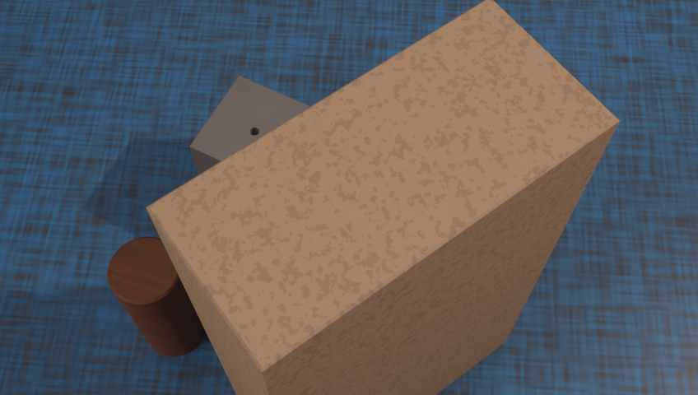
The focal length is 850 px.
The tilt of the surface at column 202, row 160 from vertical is 0 deg.
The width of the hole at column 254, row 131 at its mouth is 0.5 centimetres.
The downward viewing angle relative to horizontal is 63 deg.
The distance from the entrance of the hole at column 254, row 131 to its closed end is 0.4 centimetres.
